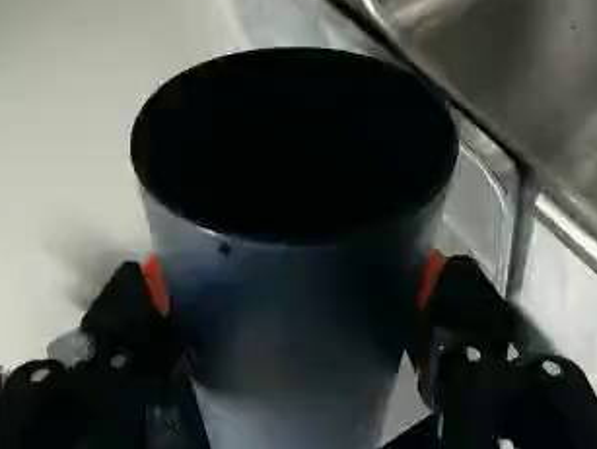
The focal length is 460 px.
[request] At what distance from the camera does pixel (32, 117) appear?
[reply] 19.5 inches from the camera.
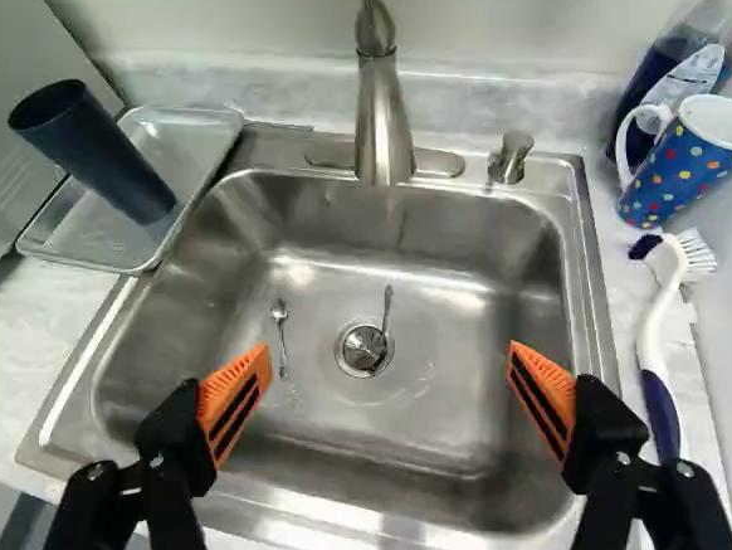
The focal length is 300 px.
[request] At what distance from the camera does the polka-dot mug at pixel (688, 170) appear?
[reply] 11.0 inches from the camera.
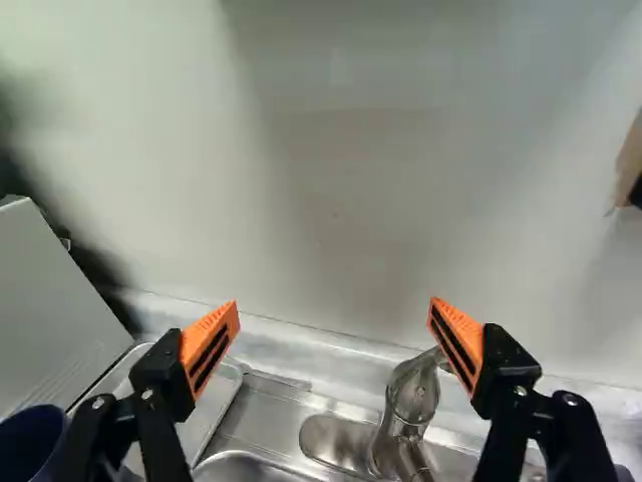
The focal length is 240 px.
[request] At what distance from the camera does pixel (407, 430) appear?
[reply] 8.8 inches from the camera.
